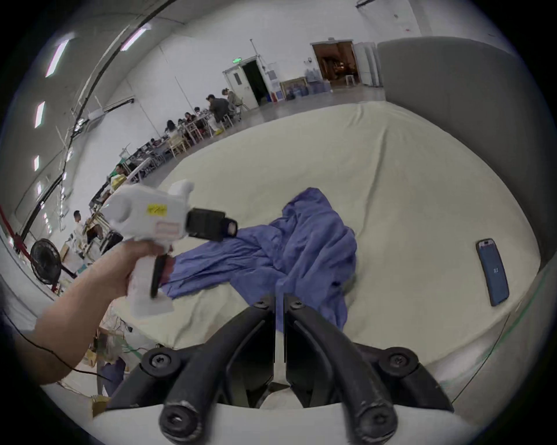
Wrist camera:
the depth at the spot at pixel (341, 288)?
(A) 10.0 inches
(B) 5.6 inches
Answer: A
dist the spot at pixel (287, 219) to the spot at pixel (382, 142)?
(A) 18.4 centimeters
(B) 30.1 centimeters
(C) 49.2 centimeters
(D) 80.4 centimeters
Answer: C
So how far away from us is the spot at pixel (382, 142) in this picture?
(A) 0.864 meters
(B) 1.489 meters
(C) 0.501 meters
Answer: C
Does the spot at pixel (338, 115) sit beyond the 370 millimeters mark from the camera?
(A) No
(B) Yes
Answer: B
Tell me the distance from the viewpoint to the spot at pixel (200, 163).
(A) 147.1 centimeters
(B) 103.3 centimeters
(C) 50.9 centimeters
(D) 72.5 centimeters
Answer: B
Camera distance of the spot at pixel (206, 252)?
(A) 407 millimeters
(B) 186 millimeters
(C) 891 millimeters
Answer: A
